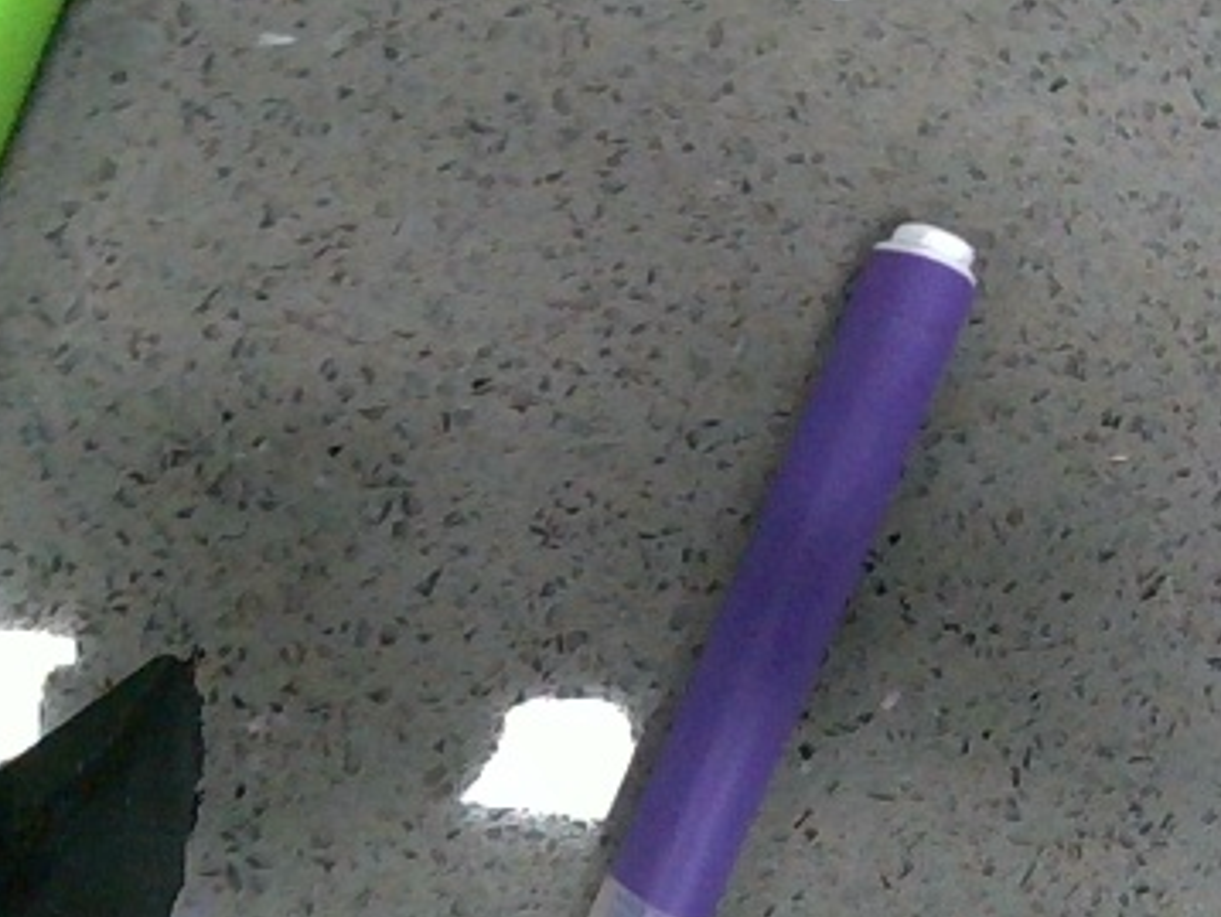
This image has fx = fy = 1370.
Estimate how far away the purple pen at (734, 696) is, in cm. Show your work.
Real size: about 1.5 cm
Endpoints: (689, 677), (796, 722)
Apparent size = sqrt((796 - 689)^2 + (722 - 677)^2) = 116 px
Depth = focal length * real size / apparent size = 1370 * 1.5 / 116 = 17.7 cm
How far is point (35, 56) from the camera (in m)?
0.17
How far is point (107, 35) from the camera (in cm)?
17.1
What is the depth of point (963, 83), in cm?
19.6
